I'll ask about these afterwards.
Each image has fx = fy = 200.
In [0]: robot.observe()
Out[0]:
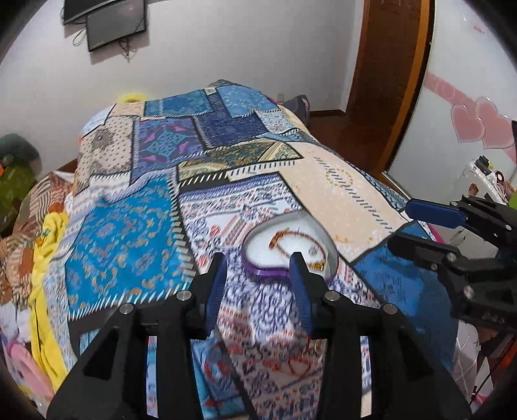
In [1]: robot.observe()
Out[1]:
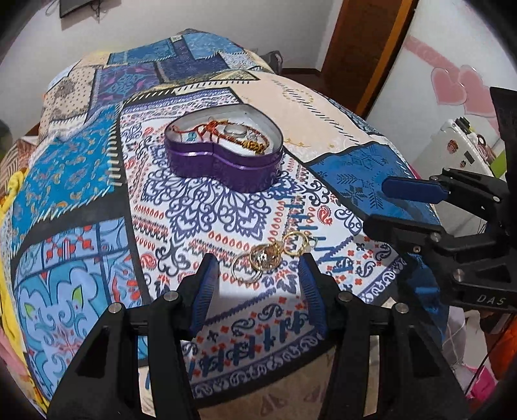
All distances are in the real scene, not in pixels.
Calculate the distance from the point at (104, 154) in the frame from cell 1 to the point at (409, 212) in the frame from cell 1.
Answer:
32.0cm
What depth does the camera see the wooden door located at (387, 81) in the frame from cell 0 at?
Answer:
123.5cm
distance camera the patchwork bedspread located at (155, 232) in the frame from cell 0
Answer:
24.9cm
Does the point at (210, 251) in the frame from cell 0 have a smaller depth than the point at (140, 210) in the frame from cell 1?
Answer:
no
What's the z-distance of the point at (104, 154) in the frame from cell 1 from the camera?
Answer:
16.8cm
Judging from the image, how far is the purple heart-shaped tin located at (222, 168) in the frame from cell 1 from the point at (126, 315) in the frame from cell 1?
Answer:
11.6cm
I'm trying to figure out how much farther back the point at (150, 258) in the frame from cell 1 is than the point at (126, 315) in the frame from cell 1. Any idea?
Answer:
6.4cm
